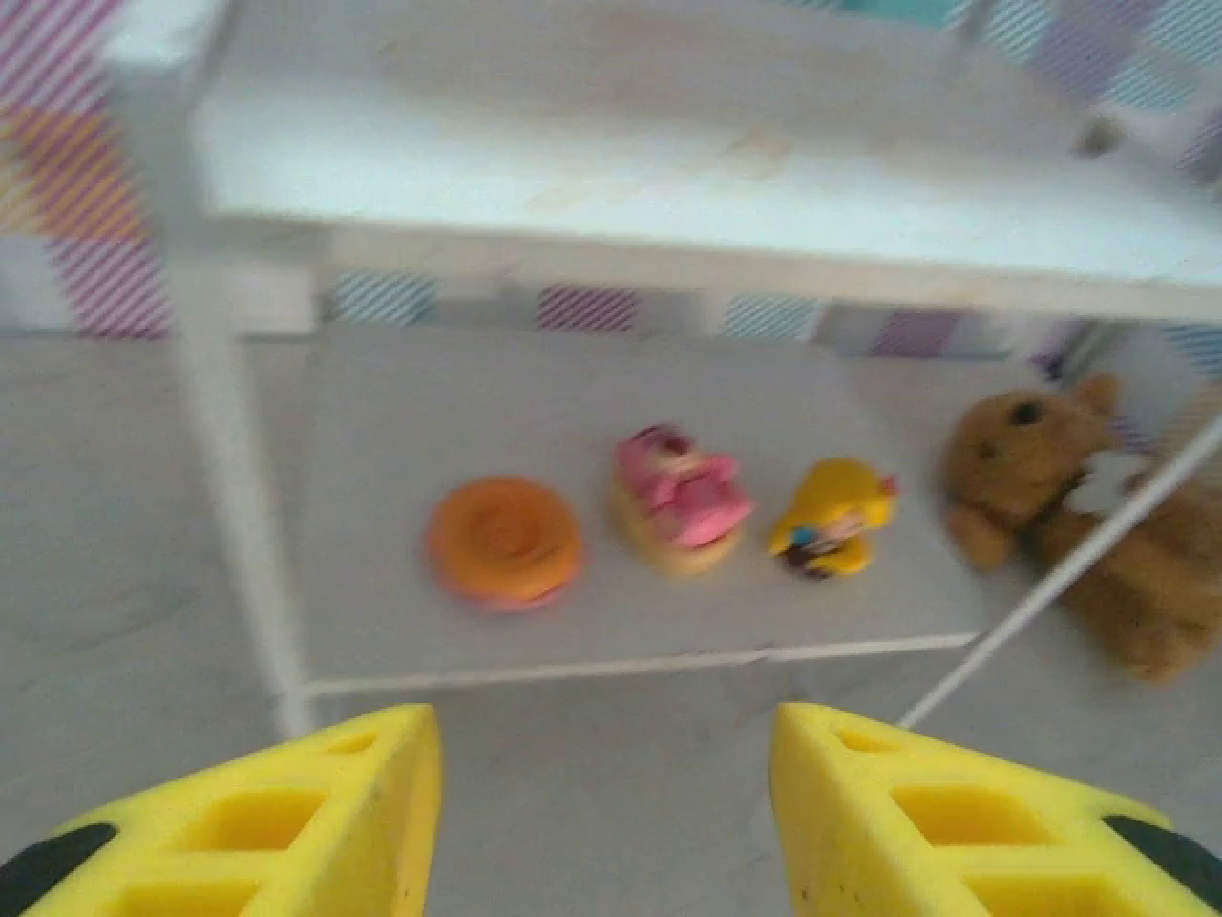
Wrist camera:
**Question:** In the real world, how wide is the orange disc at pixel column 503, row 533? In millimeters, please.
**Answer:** 57 millimeters

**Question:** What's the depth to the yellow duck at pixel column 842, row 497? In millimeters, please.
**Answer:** 290 millimeters

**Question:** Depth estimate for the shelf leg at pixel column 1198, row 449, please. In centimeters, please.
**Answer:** 23.4 centimeters

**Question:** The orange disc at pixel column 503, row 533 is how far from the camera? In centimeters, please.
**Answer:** 28.5 centimeters

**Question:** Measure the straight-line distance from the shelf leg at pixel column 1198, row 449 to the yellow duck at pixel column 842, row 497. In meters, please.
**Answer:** 0.111 meters

